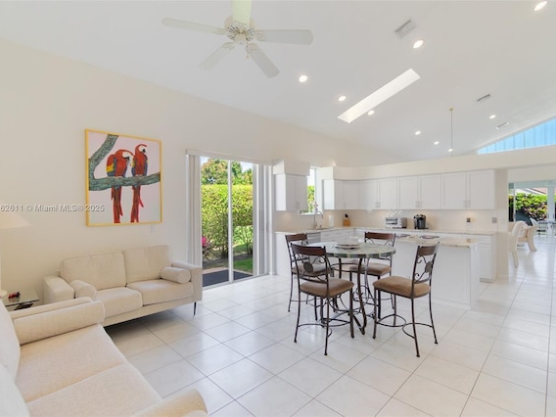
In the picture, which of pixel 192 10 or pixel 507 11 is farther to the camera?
pixel 507 11

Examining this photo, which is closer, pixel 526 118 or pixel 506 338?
pixel 506 338

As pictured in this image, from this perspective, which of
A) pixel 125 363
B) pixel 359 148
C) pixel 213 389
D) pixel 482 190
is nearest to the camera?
pixel 125 363

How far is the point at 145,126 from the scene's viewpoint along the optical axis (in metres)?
4.25

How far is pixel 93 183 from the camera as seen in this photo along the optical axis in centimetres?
382

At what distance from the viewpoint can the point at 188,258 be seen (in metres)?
4.75

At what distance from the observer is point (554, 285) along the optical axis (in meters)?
4.69

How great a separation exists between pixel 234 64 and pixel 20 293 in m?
3.77

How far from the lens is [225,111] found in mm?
5138

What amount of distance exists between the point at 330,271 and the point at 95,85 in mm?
3771

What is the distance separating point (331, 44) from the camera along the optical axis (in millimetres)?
3929

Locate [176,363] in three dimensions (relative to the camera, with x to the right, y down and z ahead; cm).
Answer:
(-92, 141, 266)

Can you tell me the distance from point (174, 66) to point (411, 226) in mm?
5903

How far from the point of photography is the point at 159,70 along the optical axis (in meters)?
4.02

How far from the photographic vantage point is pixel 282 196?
5.84 meters

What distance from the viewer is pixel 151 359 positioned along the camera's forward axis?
2.74 meters

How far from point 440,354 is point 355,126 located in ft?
18.0

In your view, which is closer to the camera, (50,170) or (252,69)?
(50,170)

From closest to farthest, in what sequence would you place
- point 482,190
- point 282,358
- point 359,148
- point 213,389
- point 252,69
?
point 213,389 → point 282,358 → point 252,69 → point 482,190 → point 359,148

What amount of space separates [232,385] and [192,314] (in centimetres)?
175

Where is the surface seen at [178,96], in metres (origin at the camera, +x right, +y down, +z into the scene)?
(-1.54, -1.75, 4.55)

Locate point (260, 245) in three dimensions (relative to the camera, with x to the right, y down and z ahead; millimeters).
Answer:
(-343, 757, 5938)

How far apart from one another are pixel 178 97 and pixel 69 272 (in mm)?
2849
